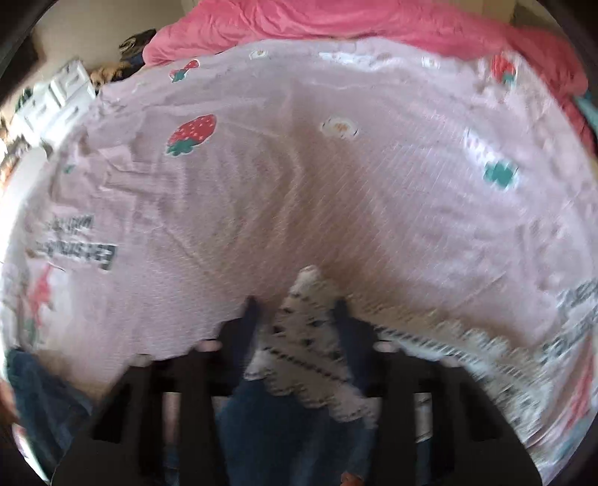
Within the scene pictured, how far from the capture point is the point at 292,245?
13.2 cm

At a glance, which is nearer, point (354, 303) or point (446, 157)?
point (354, 303)

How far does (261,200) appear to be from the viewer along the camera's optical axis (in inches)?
5.81

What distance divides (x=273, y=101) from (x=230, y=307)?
0.20 m

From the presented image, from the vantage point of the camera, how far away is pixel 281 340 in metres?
0.11

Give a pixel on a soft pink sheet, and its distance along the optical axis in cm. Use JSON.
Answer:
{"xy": [336, 193], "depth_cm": 14.4}

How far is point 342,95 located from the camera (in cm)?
20.1

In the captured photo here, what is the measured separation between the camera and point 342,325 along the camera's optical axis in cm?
9.6

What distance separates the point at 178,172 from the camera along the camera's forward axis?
171mm

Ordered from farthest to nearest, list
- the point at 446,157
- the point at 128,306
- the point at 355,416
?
the point at 446,157, the point at 128,306, the point at 355,416

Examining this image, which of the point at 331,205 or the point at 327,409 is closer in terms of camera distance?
the point at 327,409

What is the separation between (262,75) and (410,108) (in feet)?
0.64

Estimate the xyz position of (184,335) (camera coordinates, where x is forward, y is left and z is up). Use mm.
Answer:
(114, 65, -52)

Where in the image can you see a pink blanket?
(336,22)

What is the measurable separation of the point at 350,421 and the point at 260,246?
109 millimetres

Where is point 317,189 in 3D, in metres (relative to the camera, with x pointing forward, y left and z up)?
(0.147, -0.013, 0.036)

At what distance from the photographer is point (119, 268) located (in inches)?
5.38

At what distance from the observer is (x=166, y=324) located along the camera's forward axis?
0.384ft

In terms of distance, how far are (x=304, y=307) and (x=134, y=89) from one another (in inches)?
21.89
